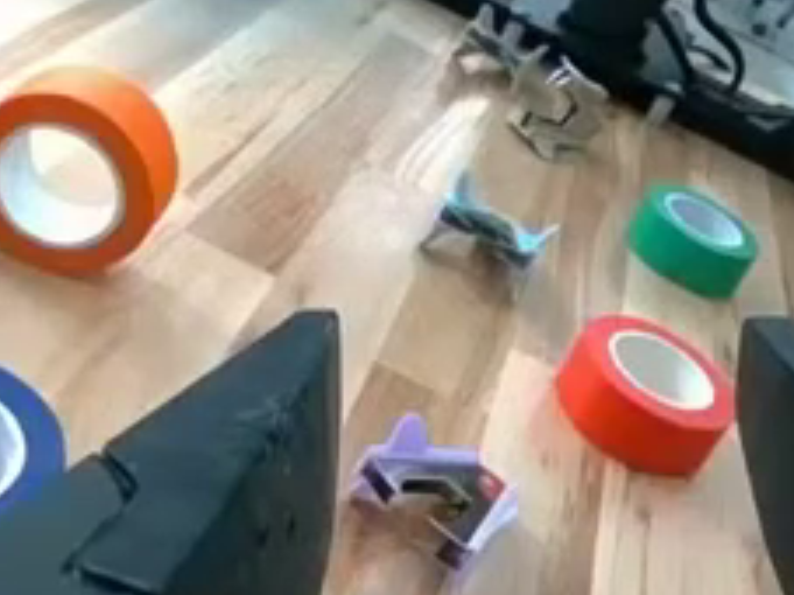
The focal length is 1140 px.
<question>Teleop here, how wide is the green tape roll at 694,243 so I can set the jaws? Use metres.</question>
<answer>0.059 meters</answer>
<question>Which is nearest the camera out of the orange roll at 64,229 and the green tape roll at 694,243?</question>
<answer>the orange roll</answer>
